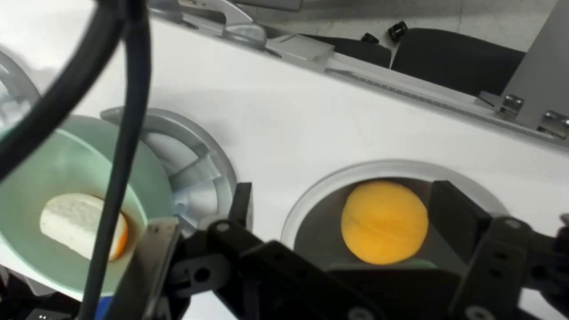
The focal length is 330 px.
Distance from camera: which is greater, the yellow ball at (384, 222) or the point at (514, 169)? the yellow ball at (384, 222)
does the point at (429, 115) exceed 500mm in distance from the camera no
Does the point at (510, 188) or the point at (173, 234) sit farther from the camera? the point at (510, 188)
